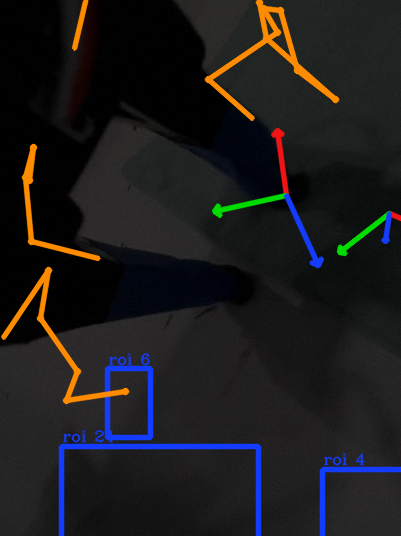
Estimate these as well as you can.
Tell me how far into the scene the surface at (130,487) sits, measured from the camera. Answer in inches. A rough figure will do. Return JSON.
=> {"result_in": 6}
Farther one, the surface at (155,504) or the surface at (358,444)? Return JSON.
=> {"result": "surface at (155,504)"}
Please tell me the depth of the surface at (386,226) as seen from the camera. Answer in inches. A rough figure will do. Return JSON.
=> {"result_in": 5}
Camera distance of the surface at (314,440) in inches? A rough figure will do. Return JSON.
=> {"result_in": 4}
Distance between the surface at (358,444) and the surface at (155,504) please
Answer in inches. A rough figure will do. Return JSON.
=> {"result_in": 3}
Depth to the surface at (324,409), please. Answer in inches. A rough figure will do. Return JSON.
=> {"result_in": 4}
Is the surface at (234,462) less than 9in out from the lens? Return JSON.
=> {"result": true}
